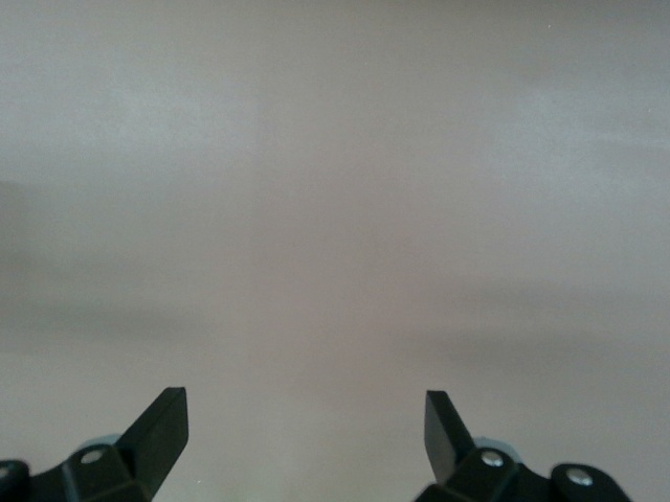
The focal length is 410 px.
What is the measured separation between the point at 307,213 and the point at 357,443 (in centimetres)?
35.3

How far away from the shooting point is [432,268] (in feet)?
1.845

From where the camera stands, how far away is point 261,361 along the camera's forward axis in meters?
0.591

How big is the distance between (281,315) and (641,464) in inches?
22.85

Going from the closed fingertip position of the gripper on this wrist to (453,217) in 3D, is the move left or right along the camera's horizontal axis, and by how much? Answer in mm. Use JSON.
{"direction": "right", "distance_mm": 169}

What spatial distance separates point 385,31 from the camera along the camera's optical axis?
514 mm

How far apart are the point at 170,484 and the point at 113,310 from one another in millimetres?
291

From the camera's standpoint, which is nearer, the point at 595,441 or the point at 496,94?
the point at 496,94

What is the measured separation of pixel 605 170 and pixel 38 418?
897 millimetres

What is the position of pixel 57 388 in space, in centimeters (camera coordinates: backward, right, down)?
(-60.6, -42.4, 20.6)

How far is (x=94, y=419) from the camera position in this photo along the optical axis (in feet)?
2.011

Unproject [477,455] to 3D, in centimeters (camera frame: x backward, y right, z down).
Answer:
(-10.8, 3.8, 5.4)

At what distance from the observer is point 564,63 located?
515mm

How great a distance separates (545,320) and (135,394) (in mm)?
611

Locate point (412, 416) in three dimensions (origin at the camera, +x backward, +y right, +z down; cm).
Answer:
(-59.9, 11.2, 24.4)

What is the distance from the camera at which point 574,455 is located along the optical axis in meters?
0.601

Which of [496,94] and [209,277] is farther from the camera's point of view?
[209,277]

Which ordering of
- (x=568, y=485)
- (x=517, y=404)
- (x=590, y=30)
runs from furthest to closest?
(x=517, y=404)
(x=590, y=30)
(x=568, y=485)

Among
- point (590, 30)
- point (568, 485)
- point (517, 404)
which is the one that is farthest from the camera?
point (517, 404)

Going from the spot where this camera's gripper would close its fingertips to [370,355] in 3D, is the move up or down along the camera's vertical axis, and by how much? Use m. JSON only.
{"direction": "down", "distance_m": 0.088}

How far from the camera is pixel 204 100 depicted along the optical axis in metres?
0.534

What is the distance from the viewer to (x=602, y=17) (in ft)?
1.657

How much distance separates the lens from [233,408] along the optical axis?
60.4 cm

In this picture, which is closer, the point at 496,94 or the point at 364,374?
the point at 496,94

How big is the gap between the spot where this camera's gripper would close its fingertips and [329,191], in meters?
0.411

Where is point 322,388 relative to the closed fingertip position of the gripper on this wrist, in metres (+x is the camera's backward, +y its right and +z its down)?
(-0.432, -0.011, 0.140)

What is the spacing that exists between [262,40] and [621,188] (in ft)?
1.687
